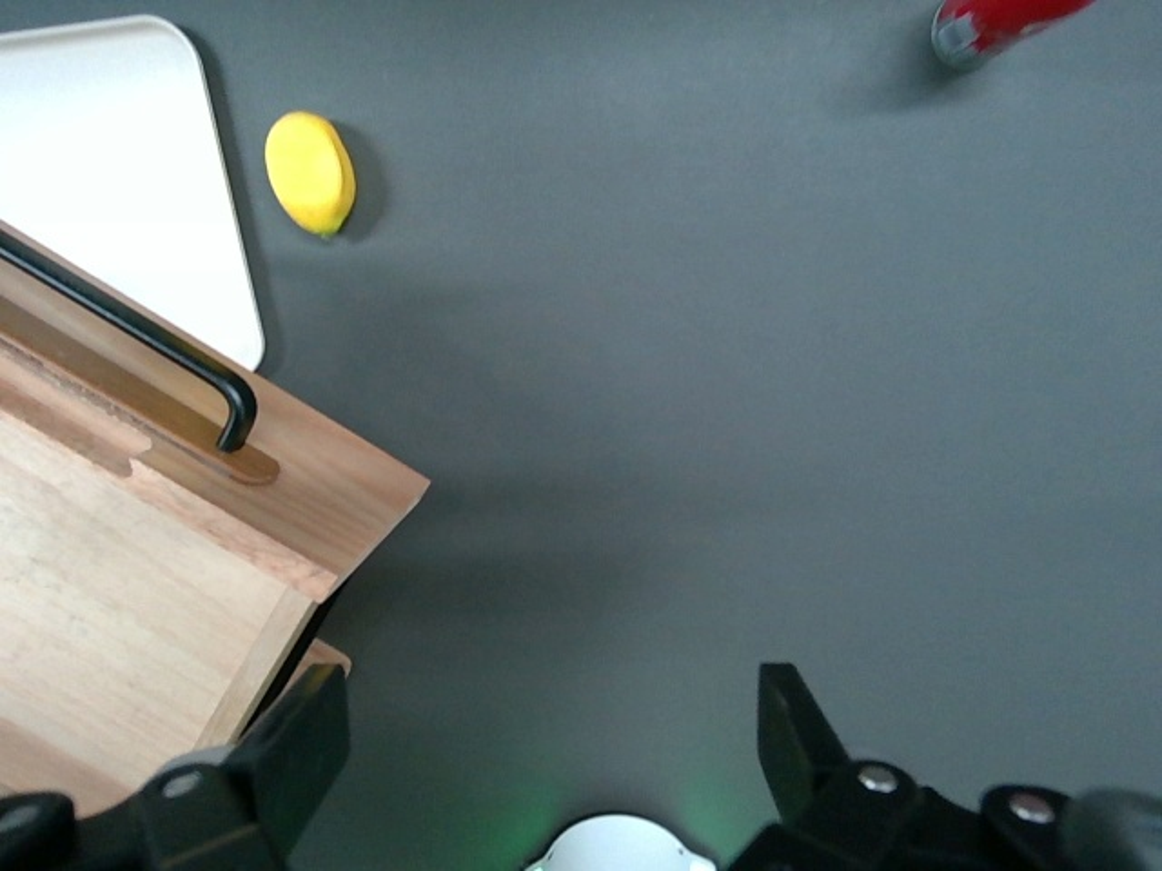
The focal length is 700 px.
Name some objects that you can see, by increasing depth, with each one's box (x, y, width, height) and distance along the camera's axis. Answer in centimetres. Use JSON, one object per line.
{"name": "yellow lemon", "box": [265, 111, 91, 127], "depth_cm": 49.2}
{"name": "white tray", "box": [0, 16, 263, 354], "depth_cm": 53.1}

